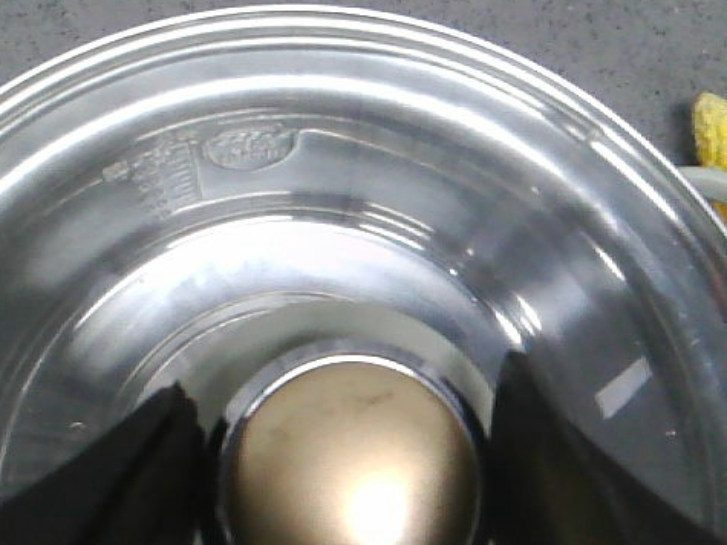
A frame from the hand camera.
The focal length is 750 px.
camera to the point at 319,434 distance pls
Report lengths in centimeters.
Answer:
Around 11.1 centimeters
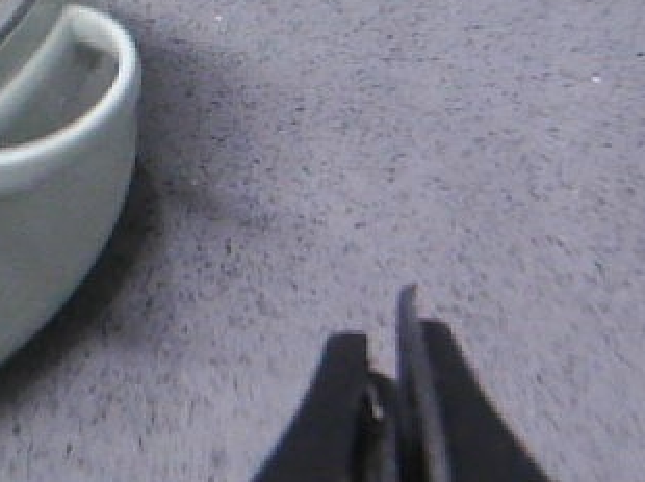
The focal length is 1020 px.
camera to the point at 392,102 distance pls
Report lengths in centimeters.
Answer:
Around 46.3 centimeters
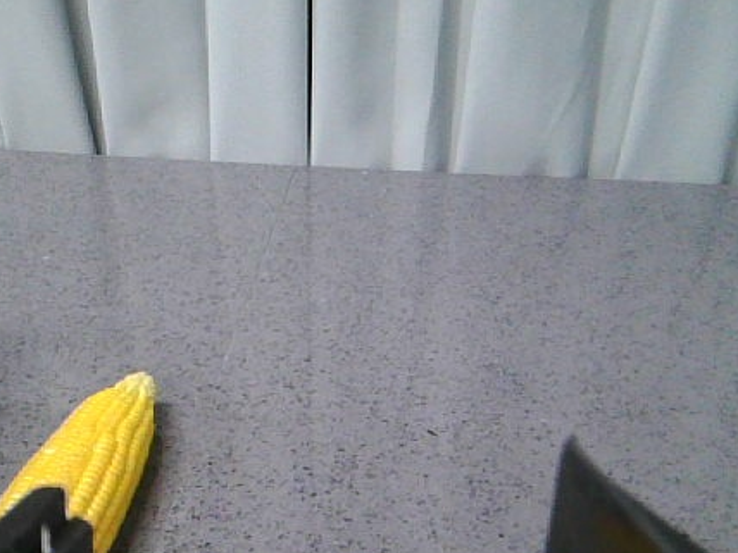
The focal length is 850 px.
camera to the point at 252,355 distance pls
Report lengths in centimeters.
Answer:
Around 51.0 centimeters
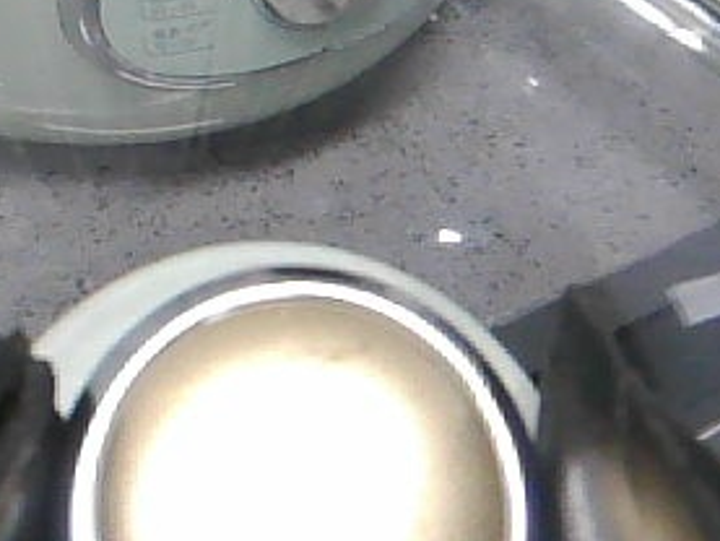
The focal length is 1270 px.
camera to the point at 406,149 distance pls
Report lengths in centimeters.
Answer:
Around 38.8 centimeters
